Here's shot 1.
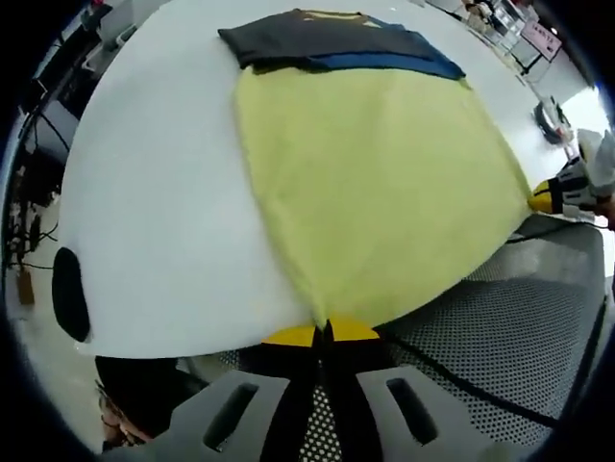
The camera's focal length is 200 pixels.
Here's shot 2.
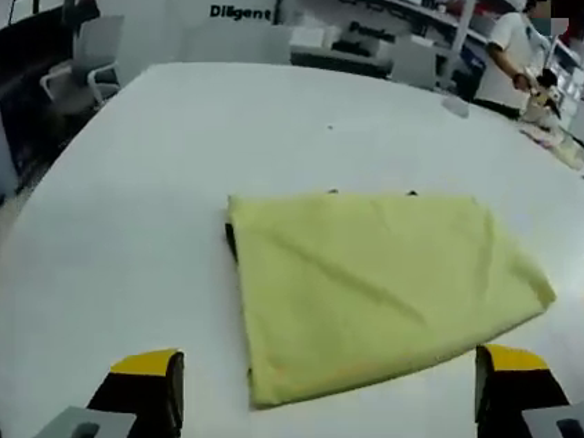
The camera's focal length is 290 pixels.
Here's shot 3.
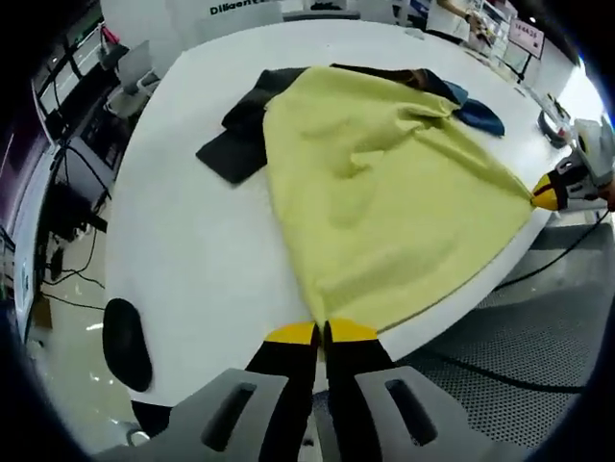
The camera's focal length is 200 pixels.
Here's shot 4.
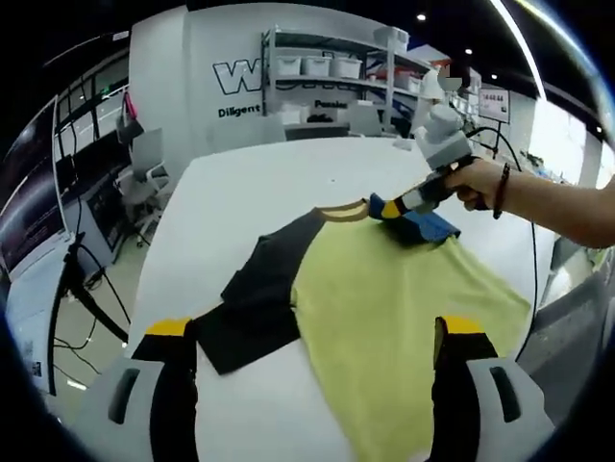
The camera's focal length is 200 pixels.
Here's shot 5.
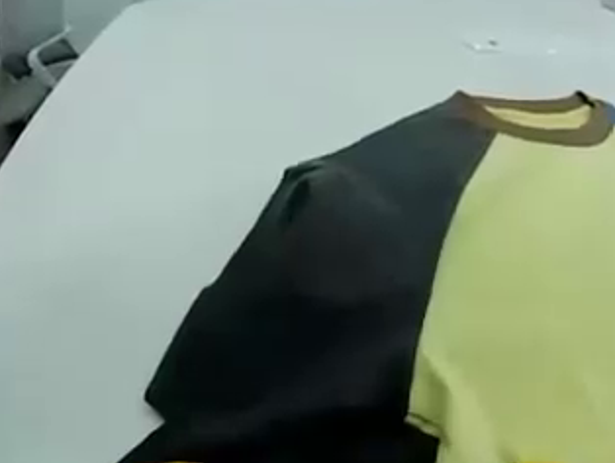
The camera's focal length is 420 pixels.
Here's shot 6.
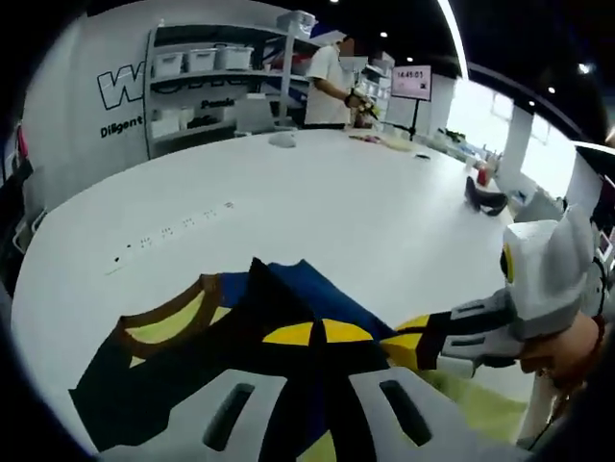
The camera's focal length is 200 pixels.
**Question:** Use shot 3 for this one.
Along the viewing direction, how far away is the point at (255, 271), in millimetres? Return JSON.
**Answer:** {"estimate_mm": 160}

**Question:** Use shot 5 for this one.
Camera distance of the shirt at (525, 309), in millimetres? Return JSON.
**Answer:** {"estimate_mm": 143}

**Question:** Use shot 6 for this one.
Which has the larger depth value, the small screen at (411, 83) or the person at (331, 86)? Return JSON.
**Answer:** {"estimate": "small screen"}

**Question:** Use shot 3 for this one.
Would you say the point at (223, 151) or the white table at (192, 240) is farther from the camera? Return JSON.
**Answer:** {"estimate": "point at (223, 151)"}

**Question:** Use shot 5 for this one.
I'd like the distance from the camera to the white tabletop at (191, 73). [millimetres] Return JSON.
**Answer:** {"estimate_mm": 357}

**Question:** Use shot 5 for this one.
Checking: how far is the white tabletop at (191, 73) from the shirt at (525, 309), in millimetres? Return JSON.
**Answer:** {"estimate_mm": 338}

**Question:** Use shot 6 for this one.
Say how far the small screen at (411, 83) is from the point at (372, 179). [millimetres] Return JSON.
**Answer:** {"estimate_mm": 1744}

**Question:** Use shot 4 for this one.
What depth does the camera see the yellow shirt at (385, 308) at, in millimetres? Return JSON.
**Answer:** {"estimate_mm": 234}

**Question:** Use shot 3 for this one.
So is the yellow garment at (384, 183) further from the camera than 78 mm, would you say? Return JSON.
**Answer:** {"estimate": true}

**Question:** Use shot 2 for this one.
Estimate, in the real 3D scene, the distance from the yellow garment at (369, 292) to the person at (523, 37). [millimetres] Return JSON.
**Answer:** {"estimate_mm": 1725}

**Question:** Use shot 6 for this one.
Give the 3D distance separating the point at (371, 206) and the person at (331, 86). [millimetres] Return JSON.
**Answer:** {"estimate_mm": 1062}

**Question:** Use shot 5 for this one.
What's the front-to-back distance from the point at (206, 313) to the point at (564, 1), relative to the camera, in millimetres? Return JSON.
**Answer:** {"estimate_mm": 490}

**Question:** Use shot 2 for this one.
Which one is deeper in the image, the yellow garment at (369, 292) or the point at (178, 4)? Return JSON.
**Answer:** {"estimate": "point at (178, 4)"}

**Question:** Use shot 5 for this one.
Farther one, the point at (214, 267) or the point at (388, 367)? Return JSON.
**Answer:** {"estimate": "point at (214, 267)"}

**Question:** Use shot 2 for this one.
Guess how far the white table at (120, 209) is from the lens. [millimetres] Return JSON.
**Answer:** {"estimate_mm": 290}

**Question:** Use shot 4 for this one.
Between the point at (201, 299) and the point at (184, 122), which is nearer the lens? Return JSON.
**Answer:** {"estimate": "point at (201, 299)"}

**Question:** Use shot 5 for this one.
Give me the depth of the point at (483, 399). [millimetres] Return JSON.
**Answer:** {"estimate_mm": 119}

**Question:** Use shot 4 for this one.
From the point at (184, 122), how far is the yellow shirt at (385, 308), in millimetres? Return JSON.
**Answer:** {"estimate_mm": 2517}

